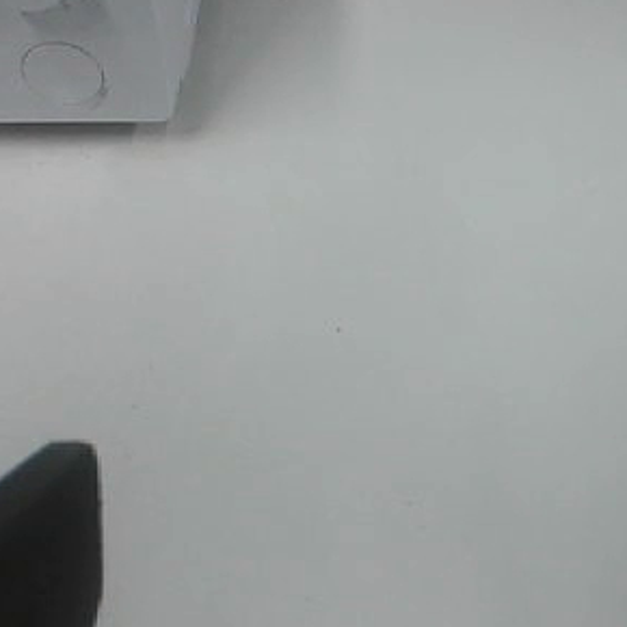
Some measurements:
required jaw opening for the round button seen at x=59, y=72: 3 cm
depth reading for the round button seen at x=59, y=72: 49 cm
